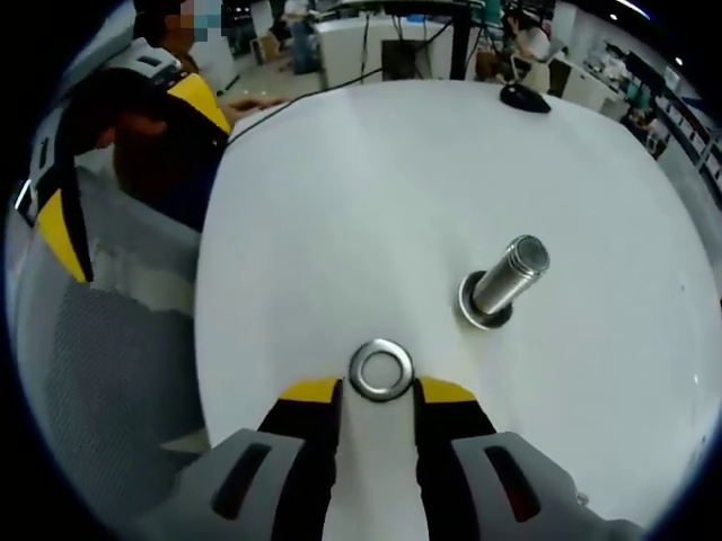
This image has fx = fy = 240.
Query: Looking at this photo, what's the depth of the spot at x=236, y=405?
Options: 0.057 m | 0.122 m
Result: 0.122 m
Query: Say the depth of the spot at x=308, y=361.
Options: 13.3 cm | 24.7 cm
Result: 13.3 cm
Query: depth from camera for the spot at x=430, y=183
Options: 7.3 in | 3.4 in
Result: 7.3 in
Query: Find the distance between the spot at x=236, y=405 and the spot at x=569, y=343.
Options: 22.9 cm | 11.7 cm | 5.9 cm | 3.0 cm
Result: 22.9 cm
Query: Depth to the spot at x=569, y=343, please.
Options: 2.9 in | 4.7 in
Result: 4.7 in
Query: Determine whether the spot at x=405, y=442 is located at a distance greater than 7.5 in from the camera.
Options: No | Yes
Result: No
